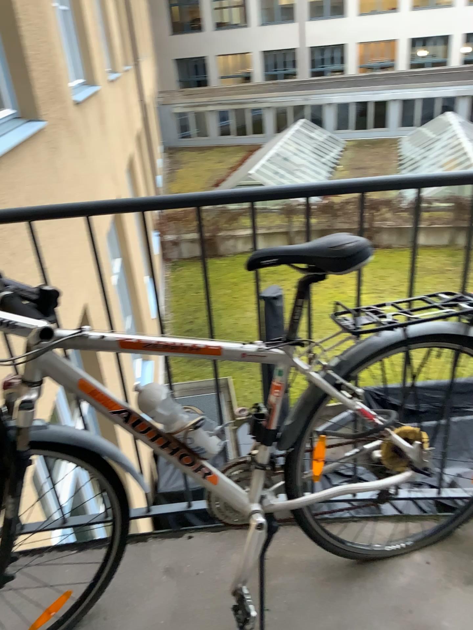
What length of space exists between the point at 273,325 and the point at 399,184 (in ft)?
1.45

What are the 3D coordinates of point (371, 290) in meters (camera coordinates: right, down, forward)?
(0.36, -0.05, 1.36)

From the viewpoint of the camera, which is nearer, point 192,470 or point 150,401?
point 150,401

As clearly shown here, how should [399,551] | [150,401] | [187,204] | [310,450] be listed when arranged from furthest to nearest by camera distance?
[399,551] > [310,450] > [187,204] > [150,401]

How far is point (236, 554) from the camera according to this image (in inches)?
58.7

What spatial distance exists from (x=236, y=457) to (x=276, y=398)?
0.55 ft

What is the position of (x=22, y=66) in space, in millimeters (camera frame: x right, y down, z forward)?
(-1316, -1493, 3227)

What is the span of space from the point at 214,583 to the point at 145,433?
1.82 feet

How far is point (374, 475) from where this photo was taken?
4.58 feet

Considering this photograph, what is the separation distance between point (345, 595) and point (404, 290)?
82 cm

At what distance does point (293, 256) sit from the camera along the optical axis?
1.11 metres

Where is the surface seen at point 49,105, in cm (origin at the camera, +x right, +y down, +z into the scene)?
(-121, -131, 339)

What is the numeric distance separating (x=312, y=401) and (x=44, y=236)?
2.03 m

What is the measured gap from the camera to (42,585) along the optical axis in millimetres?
1452

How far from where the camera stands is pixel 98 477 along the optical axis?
1.27 metres

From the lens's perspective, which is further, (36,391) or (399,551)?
(399,551)

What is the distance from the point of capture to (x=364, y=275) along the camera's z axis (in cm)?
140

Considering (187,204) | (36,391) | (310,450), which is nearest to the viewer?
(36,391)

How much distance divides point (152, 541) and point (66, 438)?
58cm

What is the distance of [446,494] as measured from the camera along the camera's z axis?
4.66 ft

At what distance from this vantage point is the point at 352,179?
122 cm

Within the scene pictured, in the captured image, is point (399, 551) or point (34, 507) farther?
point (399, 551)

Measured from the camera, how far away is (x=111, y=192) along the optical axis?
4.77 metres
